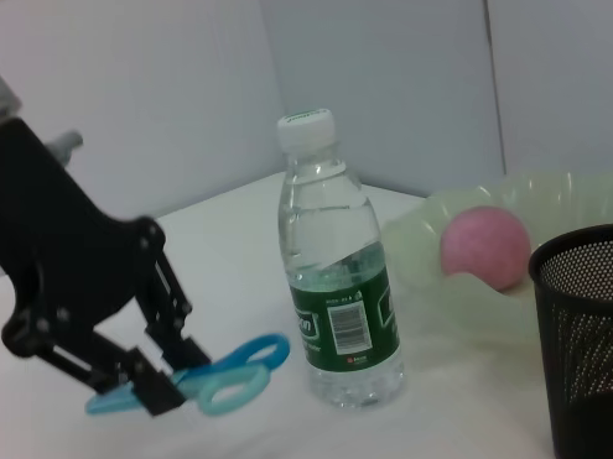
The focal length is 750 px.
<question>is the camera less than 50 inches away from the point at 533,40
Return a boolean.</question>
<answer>True</answer>
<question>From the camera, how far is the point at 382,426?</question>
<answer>17.2 inches.</answer>
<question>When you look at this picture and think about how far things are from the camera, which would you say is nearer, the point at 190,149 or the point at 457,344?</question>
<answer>The point at 457,344.</answer>
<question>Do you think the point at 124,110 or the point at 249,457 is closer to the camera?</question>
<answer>The point at 249,457.</answer>
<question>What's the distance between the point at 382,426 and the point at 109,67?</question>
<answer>22.8 inches.</answer>
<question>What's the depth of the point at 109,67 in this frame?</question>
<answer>33.6 inches.</answer>
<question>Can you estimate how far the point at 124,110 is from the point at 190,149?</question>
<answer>3.8 inches.</answer>
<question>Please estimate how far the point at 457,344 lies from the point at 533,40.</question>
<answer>10.0 inches.</answer>
